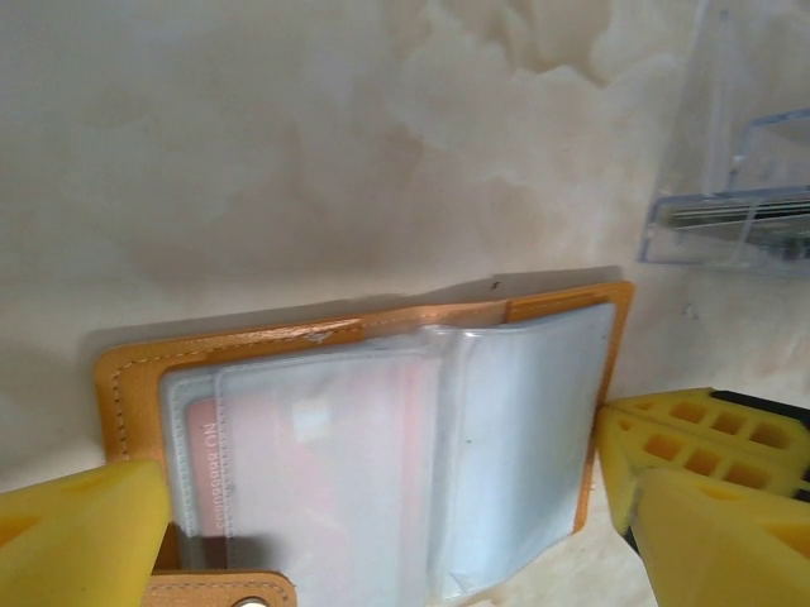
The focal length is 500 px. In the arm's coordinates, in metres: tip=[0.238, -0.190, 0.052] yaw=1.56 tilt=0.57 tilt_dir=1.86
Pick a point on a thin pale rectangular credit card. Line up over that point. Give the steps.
Thin pale rectangular credit card: at (323, 462)
Where the gripper would land: (333, 417)
Gap right in the image ~ -0.003 m
Gap up in the image ~ -0.011 m
Image right, in the arm's axes = (cos(yaw), sin(yaw)) = (cos(1.56), sin(1.56)) = (0.011, 1.000)
Image up, in the arm's axes = (-sin(yaw), cos(yaw)) = (-1.000, 0.011)
Move = gap right * image right + gap up * image up = -0.003 * (0.011, 1.000) + (-0.011) * (-1.000, 0.011) = (0.011, -0.003) m
Target = tip + move = (0.238, -0.190) + (0.011, -0.003) = (0.249, -0.193) m
Length of the move = sqrt(0.011**2 + (-0.003)**2) = 0.011 m
Already lined up (within 0.02 m)? 0.011 < 0.02, so yes
